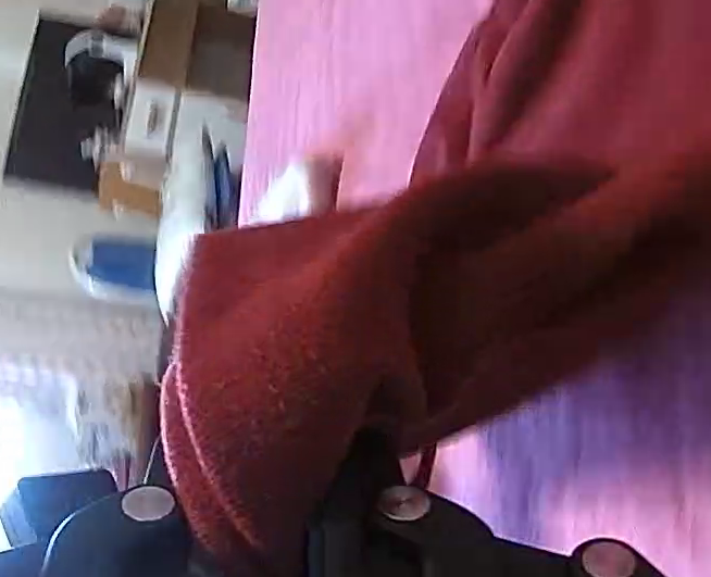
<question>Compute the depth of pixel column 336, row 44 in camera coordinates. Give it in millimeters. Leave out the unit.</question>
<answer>855</answer>
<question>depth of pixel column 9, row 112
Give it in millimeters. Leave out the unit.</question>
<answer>2447</answer>
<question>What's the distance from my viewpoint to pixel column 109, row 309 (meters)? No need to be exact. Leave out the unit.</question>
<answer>2.40</answer>
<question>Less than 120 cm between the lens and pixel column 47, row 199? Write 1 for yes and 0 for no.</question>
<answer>0</answer>
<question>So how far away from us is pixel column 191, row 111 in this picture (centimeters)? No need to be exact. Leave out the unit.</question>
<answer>231</answer>
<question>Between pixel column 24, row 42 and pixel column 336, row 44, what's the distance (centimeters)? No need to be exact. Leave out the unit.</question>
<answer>228</answer>
